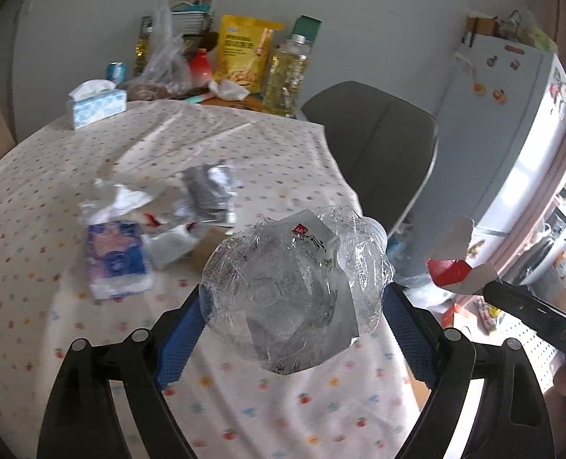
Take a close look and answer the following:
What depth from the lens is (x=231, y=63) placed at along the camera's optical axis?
0.639m

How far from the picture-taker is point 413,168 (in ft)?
1.928

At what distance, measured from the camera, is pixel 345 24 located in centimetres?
70.3

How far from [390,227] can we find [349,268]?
60.5 centimetres

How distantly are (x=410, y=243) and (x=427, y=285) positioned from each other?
0.308m

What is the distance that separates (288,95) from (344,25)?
0.572 m

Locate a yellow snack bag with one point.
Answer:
[243, 58]

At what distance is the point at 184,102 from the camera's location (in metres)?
0.498

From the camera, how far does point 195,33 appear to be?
0.620m

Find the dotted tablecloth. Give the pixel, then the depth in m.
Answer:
(256, 138), 0.434 m

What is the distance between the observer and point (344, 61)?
819 mm

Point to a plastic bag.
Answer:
(166, 68)

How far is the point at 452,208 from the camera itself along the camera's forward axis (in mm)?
895

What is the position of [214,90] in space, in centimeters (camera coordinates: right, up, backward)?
(-21.9, 43.1, -64.4)

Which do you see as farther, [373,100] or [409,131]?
[373,100]

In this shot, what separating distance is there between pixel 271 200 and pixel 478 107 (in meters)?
1.054

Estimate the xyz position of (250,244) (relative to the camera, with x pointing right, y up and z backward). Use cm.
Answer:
(-1.5, -0.7, -10.8)

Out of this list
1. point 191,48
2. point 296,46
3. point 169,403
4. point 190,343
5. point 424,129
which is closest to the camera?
point 190,343

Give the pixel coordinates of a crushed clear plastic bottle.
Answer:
(292, 279)

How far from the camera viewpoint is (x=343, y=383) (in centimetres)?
14.6

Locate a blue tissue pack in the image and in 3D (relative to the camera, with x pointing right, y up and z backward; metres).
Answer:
(116, 259), at (-0.129, -0.025, -0.155)

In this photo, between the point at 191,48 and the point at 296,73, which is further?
the point at 191,48

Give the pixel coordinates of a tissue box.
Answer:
(96, 105)
